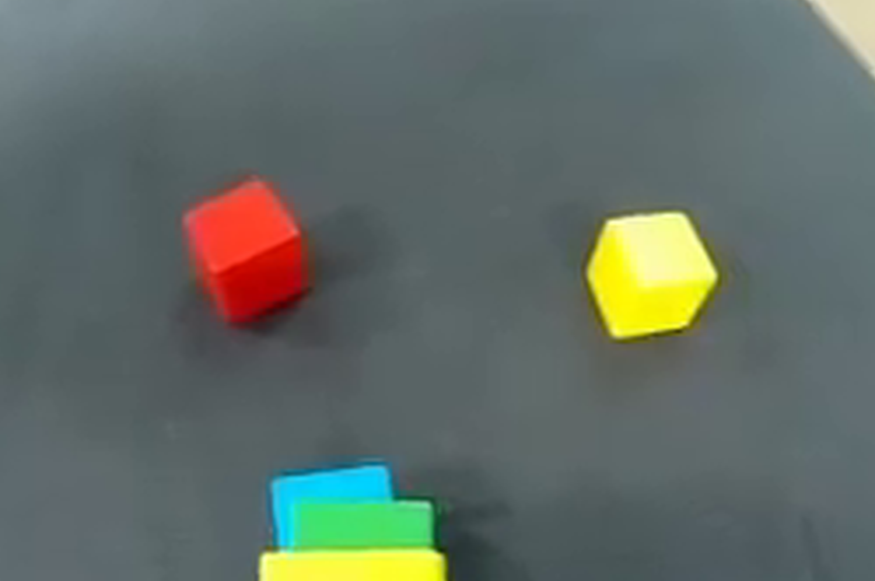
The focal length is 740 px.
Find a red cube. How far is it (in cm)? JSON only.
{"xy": [246, 246], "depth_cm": 22.8}
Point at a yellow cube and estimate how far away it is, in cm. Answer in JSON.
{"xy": [652, 274], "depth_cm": 23.1}
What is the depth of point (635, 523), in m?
0.219
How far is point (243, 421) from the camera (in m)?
0.230
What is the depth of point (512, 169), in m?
0.293
